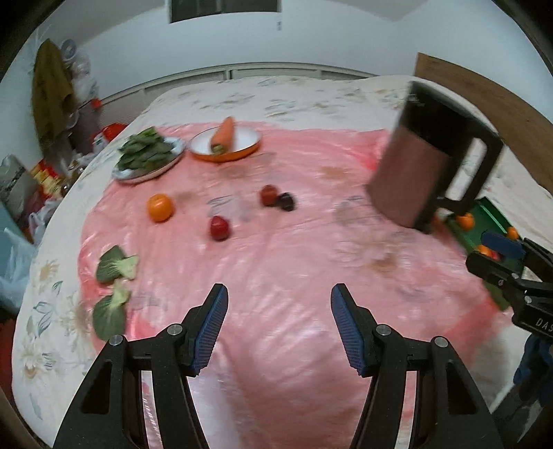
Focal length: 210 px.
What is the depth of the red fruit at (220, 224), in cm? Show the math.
Real size: about 3.5 cm
Endpoints: (220, 216), (220, 241)
Size in pixels = 241 - 216 = 25 px
Distance = focal length * real size / size in pixels = 210 * 3.5 / 25 = 29.4 cm
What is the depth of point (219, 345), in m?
0.19
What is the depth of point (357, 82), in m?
1.00
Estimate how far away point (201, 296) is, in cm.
22.6
